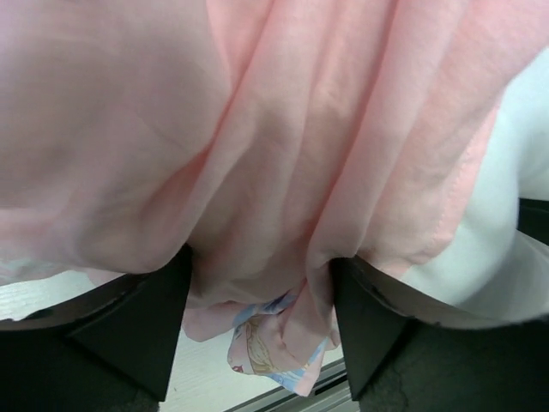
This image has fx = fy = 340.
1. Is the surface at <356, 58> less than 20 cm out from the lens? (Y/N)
Y.
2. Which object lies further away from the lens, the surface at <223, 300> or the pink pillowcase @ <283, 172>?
The surface at <223, 300>.
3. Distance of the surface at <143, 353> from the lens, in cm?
9.5 cm.
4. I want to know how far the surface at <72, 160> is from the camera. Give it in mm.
95 mm.
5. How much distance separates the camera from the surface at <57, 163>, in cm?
9.5 cm.
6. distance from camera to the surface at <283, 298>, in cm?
14.1 cm.
